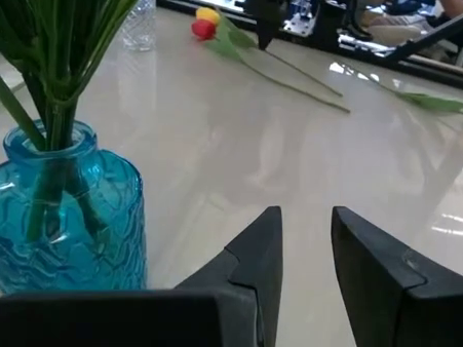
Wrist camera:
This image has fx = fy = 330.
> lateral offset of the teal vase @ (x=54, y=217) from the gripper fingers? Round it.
9 cm left
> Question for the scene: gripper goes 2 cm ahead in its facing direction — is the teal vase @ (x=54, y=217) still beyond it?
nope
